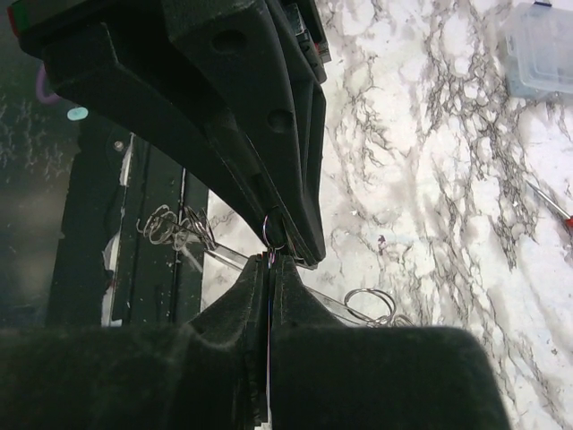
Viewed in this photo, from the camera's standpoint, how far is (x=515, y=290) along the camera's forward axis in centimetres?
42.7

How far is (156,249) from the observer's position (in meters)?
0.39

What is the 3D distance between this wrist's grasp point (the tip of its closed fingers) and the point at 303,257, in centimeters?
1.6

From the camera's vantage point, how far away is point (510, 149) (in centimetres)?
48.2

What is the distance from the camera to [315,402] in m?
0.03

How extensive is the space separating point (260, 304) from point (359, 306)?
1.079ft

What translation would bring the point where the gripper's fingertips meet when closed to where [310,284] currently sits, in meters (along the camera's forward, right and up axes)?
(0.249, 0.030, -0.056)

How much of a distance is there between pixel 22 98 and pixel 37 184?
11.4cm

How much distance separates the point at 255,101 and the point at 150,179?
1.133 feet

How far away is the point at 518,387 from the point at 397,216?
0.24 metres

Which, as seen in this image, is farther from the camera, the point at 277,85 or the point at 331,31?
the point at 331,31

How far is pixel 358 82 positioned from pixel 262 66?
43.0 centimetres

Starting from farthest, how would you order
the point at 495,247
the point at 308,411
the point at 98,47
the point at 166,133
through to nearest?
the point at 495,247
the point at 166,133
the point at 98,47
the point at 308,411

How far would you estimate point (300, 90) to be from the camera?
140mm

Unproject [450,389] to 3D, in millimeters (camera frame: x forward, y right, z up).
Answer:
(29, 13, -14)

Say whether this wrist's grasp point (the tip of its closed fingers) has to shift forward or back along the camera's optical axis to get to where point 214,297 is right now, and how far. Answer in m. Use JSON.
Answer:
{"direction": "forward", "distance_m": 0.233}

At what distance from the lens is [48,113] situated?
0.41 metres

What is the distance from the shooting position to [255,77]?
9.1 centimetres

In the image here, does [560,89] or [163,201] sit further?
[560,89]

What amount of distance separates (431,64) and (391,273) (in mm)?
314

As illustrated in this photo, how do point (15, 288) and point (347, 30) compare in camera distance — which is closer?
point (15, 288)

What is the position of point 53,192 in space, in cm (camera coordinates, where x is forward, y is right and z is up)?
(38.9, -26.5, 2.9)

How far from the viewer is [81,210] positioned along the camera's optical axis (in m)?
0.39

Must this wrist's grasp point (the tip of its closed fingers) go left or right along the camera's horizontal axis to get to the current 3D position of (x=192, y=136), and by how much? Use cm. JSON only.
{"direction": "left", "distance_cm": 2.4}

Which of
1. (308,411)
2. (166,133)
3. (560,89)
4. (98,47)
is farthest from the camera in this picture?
(560,89)

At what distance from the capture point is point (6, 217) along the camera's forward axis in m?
0.38

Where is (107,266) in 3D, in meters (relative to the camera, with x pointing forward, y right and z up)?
(0.376, -0.196, -0.053)
